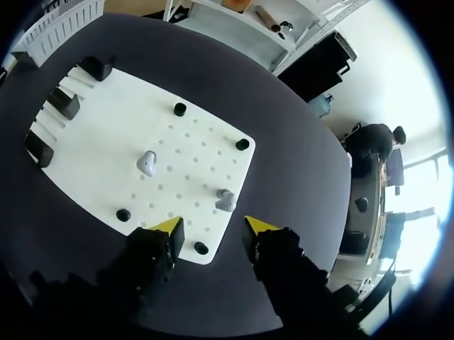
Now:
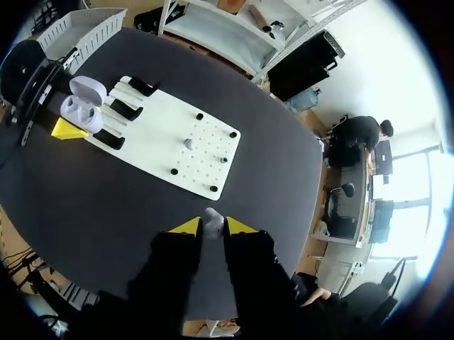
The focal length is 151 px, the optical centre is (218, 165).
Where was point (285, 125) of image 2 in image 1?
[314, 132]
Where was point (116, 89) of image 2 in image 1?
[68, 77]
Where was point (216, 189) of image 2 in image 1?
[205, 250]
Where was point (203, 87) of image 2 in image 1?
[194, 67]
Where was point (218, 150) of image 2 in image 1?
[214, 174]
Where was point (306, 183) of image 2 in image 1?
[336, 212]
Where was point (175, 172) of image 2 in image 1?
[125, 216]
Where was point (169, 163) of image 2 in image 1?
[117, 197]
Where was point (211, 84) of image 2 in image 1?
[207, 64]
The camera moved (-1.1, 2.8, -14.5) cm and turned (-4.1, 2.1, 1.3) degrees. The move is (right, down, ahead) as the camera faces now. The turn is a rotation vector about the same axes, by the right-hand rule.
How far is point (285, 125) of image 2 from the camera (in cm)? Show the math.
Same point in image 1: (314, 132)
Lens distortion: too large to triangulate
Depth ≈ 41.2 cm
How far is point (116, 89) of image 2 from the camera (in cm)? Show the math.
Same point in image 1: (68, 77)
Lens distortion: too large to triangulate
Depth ≈ 22.5 cm
